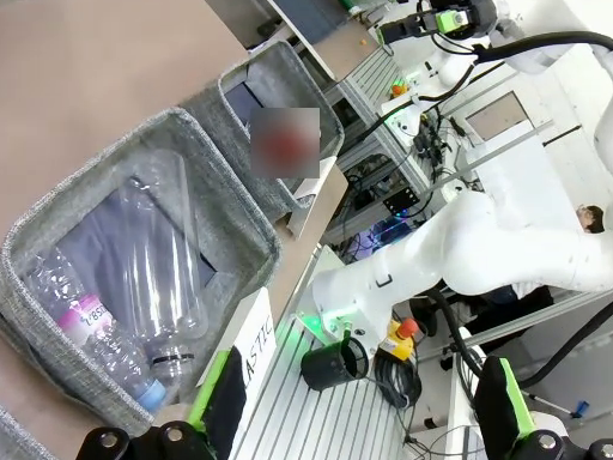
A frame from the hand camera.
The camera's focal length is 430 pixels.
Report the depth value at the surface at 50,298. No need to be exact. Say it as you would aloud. Thirty-six centimetres.
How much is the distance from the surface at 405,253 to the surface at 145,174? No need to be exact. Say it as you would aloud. Fifty centimetres.
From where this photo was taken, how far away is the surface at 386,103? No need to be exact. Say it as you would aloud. One hundred eighty-four centimetres.
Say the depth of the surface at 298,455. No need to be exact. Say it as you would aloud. Sixty-eight centimetres.
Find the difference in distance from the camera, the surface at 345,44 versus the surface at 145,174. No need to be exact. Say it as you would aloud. One hundred thirty-seven centimetres.
